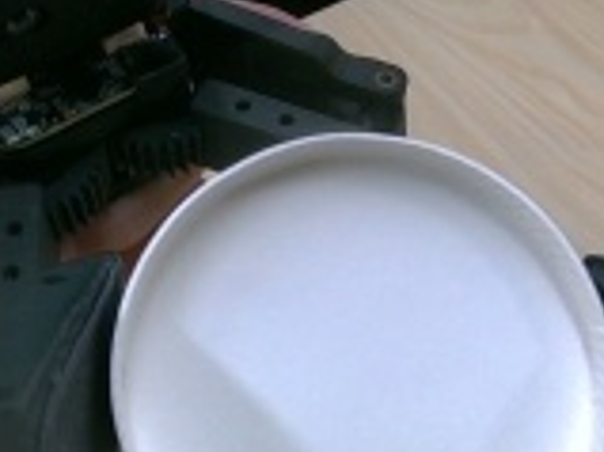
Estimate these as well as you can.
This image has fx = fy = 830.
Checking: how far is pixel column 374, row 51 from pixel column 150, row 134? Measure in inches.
Roughly 10.5 inches in a straight line.

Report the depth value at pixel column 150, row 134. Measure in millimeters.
The depth is 181 millimeters.

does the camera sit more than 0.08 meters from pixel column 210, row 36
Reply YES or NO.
YES.

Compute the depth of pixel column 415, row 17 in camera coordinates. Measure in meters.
Somewhere near 0.442 meters.

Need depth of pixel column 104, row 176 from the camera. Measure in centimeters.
About 17.9 centimeters.

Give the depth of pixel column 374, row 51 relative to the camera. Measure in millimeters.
I'd say 429 millimeters.

